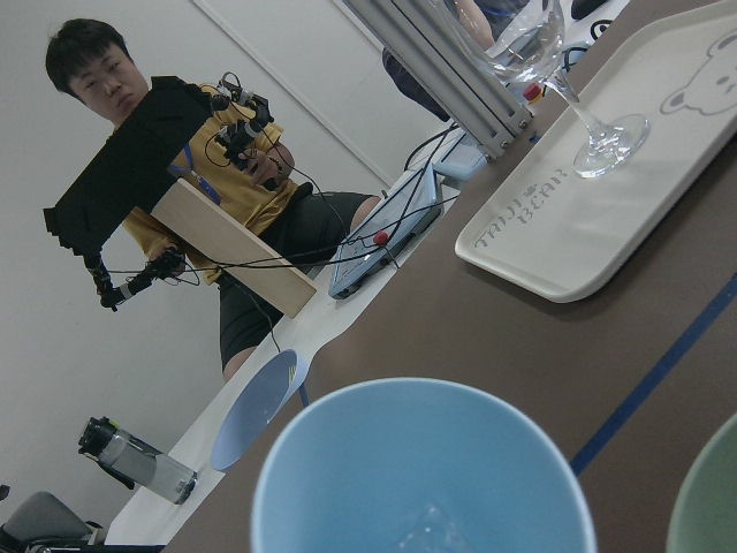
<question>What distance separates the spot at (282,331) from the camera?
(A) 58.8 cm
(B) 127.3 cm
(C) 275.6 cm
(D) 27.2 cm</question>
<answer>(B)</answer>
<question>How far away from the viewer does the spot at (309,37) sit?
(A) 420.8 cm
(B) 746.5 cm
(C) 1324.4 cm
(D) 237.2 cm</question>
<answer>(D)</answer>
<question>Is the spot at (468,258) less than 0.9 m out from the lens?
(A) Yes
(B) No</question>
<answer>(A)</answer>
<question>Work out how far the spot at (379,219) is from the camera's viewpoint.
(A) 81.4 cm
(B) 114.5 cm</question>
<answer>(B)</answer>
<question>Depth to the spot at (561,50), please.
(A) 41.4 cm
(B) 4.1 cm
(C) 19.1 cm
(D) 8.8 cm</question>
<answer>(A)</answer>
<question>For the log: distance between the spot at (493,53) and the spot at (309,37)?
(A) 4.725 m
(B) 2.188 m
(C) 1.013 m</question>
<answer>(B)</answer>
